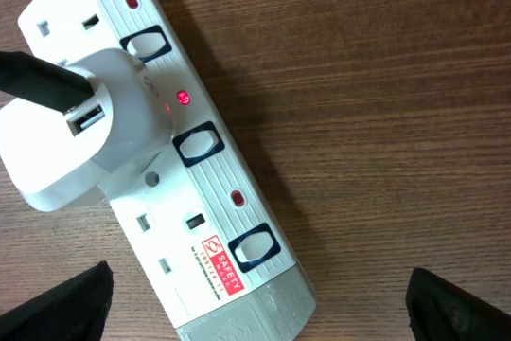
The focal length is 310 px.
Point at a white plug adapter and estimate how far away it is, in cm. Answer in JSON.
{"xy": [72, 152], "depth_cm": 11.1}
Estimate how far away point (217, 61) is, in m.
0.16
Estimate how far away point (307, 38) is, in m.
0.16
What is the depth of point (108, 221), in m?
0.17
